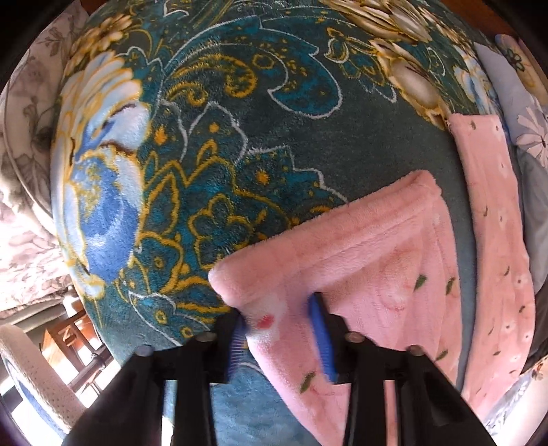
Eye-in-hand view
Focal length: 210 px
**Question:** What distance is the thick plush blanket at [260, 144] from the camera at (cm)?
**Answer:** 10.7

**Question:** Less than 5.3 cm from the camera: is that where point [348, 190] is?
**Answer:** no

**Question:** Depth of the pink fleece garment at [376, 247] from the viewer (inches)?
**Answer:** 4.3

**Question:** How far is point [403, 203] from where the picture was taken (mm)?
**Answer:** 107

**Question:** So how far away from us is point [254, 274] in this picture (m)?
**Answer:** 0.096

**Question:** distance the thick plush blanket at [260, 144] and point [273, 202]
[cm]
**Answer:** 3.3

